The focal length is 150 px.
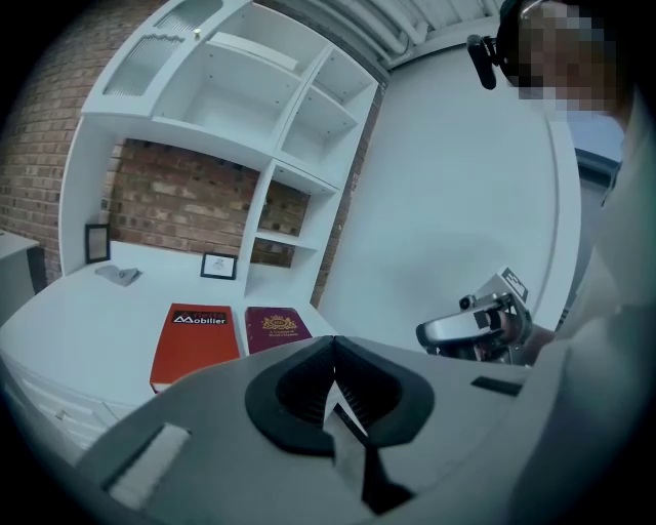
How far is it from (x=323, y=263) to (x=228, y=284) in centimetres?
61.6

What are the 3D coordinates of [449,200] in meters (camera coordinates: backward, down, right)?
(-0.583, -0.282, 0.545)

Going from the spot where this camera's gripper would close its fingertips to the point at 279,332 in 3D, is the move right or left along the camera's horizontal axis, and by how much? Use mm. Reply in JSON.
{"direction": "left", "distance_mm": 141}

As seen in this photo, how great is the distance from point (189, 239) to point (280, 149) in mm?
579

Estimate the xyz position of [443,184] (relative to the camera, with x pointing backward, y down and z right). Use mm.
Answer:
(-602, -373, 539)

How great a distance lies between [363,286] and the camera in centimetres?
89.4

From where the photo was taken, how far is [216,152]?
16.94 inches

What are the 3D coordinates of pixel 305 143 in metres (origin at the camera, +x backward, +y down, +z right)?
(-0.665, -0.599, -0.125)

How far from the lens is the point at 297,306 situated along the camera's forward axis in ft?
2.04

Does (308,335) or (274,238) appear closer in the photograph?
(308,335)

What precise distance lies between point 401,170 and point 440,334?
0.93 m

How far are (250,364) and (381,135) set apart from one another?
4.219 ft

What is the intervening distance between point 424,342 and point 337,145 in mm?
818

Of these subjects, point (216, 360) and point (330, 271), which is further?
point (330, 271)

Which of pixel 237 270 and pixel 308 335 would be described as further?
pixel 237 270

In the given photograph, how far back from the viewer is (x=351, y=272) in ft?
3.19

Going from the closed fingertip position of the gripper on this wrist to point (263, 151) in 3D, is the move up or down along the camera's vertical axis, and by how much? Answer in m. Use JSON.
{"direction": "up", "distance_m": 0.397}

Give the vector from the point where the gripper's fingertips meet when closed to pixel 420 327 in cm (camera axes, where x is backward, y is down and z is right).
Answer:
(-2.3, 1.2, 8.0)

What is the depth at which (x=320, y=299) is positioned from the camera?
1155 mm

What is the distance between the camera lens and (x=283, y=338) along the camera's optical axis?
352 mm

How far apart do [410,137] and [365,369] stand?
44.35 inches

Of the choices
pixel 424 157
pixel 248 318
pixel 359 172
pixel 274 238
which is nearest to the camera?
pixel 248 318

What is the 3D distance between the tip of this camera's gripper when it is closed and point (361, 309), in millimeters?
830

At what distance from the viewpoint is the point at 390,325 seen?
0.74m

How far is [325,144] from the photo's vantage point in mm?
716

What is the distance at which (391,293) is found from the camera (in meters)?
0.77

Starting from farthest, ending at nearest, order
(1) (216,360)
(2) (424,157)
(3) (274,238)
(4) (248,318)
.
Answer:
1. (2) (424,157)
2. (3) (274,238)
3. (4) (248,318)
4. (1) (216,360)
